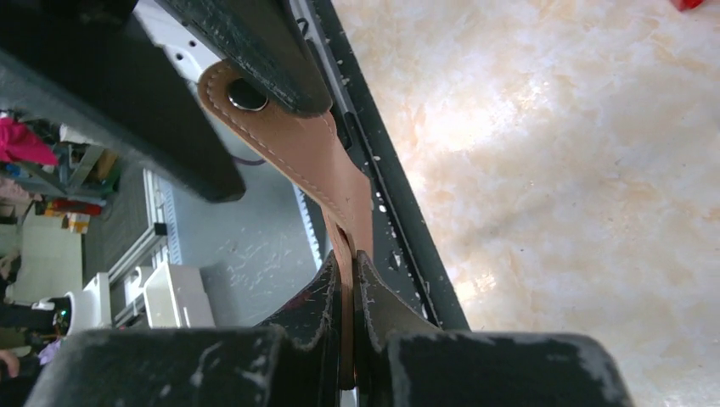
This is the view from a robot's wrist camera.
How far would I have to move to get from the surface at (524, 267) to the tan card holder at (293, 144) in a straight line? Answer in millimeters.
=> roughly 293 mm
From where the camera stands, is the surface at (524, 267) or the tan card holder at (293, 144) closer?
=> the tan card holder at (293, 144)
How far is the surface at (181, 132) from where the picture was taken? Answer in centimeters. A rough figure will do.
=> roughly 10 cm
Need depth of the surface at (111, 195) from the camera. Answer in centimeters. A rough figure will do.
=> roughly 331 cm
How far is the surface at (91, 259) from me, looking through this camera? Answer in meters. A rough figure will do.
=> roughly 3.47 m
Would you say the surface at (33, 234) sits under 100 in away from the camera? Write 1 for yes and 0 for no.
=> 0
